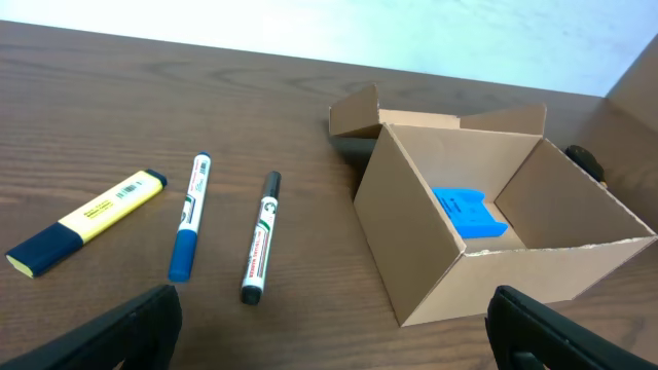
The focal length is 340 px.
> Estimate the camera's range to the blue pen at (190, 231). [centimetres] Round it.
About 26 cm from the camera.
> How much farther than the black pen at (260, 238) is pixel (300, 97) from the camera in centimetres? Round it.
My estimate is 23 cm.
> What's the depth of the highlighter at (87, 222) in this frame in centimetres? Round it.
Around 24 cm.
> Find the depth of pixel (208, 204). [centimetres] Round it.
Somewhere near 30 cm.
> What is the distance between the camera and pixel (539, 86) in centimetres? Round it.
Somewhere near 81 cm.
